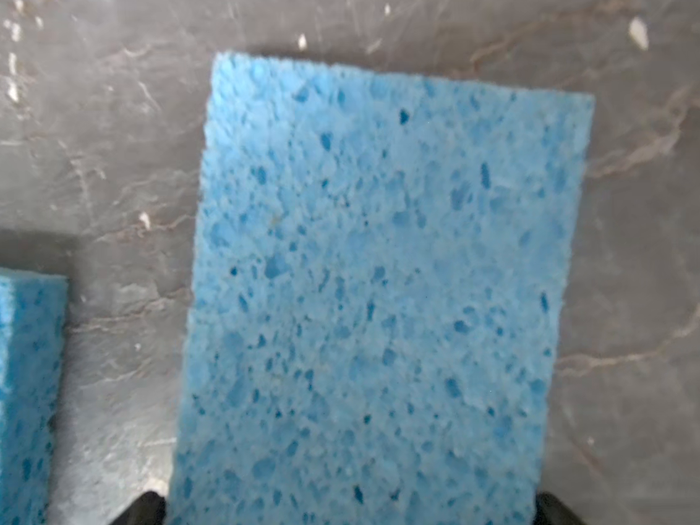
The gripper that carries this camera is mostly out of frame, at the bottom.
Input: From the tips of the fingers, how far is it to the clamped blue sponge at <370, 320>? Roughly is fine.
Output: 0.04 meters
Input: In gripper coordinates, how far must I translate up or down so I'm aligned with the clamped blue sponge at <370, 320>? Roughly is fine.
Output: up by 0.04 meters
